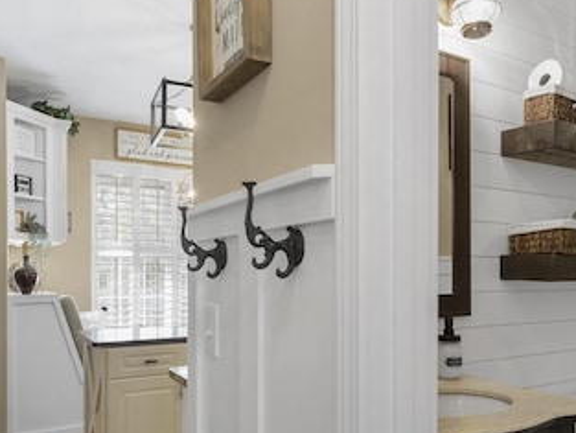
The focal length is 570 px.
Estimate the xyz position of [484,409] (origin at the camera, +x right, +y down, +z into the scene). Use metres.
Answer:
(0.56, 0.55, 1.51)

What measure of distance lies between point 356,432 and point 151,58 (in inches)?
149

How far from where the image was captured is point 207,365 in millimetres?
1429

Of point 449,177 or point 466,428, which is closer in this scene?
point 466,428

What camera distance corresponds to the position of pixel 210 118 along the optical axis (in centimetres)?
152

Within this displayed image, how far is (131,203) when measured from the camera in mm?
5827

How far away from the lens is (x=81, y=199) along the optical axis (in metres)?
5.60

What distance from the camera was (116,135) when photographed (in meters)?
5.80

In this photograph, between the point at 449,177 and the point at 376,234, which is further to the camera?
the point at 449,177

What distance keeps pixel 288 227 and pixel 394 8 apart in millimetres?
374

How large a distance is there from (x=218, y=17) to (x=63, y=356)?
3708 mm

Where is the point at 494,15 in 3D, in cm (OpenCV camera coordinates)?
(65, -62, 177)

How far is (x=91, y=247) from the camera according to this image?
5.58 metres

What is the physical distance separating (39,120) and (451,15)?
3709 millimetres

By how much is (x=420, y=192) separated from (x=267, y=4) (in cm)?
50

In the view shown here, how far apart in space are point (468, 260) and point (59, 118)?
3.95m

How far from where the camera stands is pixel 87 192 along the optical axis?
5640 millimetres

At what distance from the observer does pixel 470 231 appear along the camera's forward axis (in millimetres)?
1820

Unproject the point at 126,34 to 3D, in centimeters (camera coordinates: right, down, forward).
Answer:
(-94, -108, 377)

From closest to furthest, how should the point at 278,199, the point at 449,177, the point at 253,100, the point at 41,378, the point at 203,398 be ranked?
the point at 278,199
the point at 253,100
the point at 203,398
the point at 449,177
the point at 41,378

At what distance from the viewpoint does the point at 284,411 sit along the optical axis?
973 mm

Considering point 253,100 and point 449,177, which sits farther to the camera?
point 449,177

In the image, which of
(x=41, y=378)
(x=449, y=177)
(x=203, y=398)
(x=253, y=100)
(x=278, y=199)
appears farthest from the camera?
(x=41, y=378)
